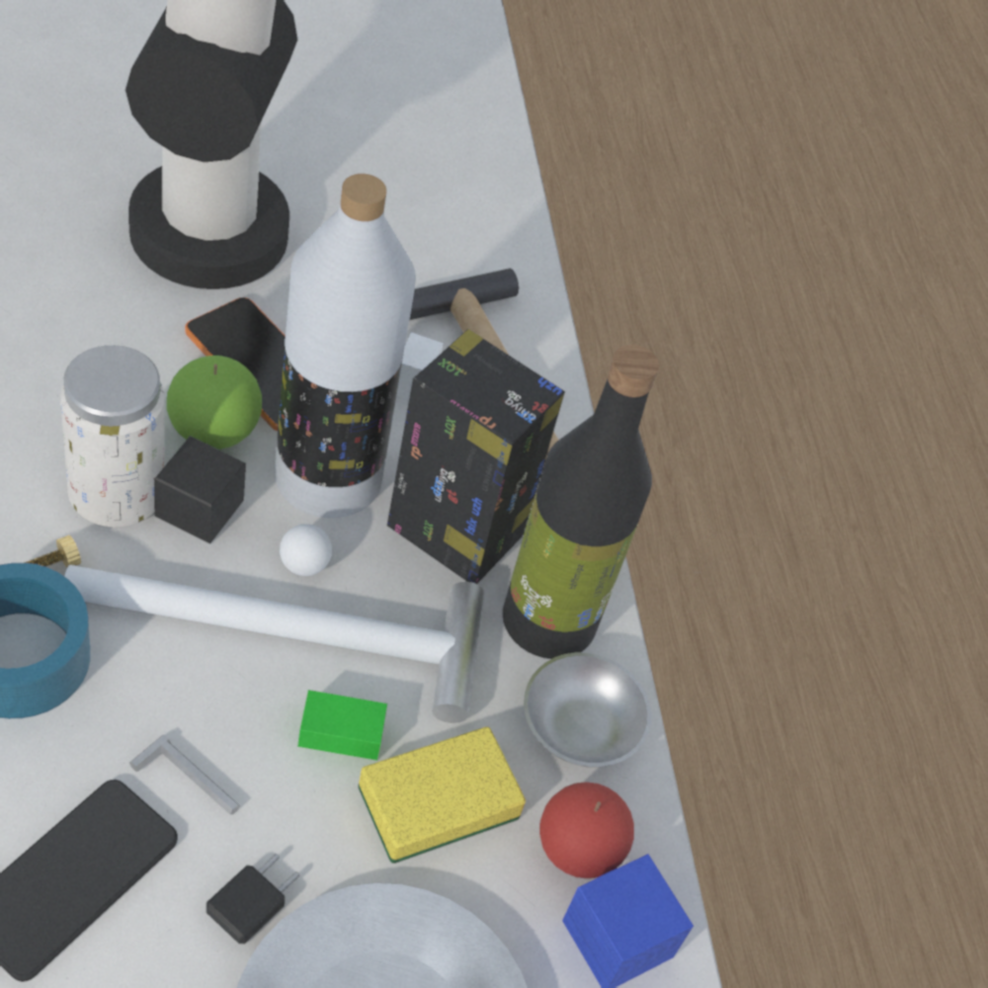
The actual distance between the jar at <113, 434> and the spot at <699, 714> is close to 4.3 feet.
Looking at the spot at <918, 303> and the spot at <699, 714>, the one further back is the spot at <918, 303>.
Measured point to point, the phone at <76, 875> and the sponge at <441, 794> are 0.8 feet apart.
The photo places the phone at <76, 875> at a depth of 3.5 feet.
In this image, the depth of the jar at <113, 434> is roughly 3.8 feet.
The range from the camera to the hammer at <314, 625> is 4.0 feet.
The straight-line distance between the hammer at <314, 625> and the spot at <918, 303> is 6.4 feet.
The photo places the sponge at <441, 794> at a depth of 3.7 feet.
